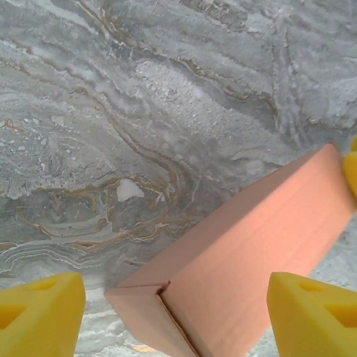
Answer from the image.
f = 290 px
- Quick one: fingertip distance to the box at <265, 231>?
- ~6.7 centimetres
